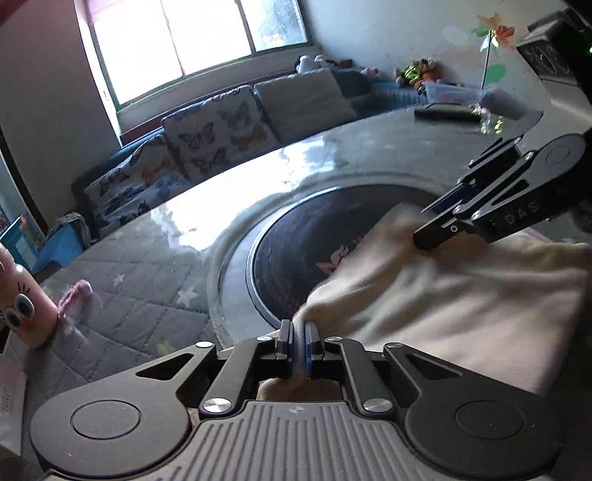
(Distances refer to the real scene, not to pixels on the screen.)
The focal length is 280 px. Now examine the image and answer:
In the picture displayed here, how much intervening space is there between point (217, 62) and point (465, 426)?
289.4cm

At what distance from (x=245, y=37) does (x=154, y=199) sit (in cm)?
201.3

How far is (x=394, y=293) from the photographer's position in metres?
0.18

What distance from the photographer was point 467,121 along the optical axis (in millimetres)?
474

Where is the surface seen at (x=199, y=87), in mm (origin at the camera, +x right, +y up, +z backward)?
(-873, 1532, -1968)

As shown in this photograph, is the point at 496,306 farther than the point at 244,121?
No

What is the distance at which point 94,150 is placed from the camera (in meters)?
1.34

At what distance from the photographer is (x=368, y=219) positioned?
282mm

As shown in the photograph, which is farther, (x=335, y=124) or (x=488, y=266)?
(x=335, y=124)

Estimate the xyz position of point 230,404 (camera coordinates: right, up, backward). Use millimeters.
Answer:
(-17, -36, -60)

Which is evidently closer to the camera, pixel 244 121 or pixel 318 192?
pixel 318 192

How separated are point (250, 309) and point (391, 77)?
7.793 feet

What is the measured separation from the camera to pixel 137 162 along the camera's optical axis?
135.3cm

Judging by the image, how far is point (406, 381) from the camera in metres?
0.07

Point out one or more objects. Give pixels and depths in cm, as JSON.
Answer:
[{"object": "sofa", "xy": [207, 147], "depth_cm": 150.3}]

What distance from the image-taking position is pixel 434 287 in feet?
0.56

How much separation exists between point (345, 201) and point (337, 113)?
1.71 meters

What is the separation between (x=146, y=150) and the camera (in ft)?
4.49
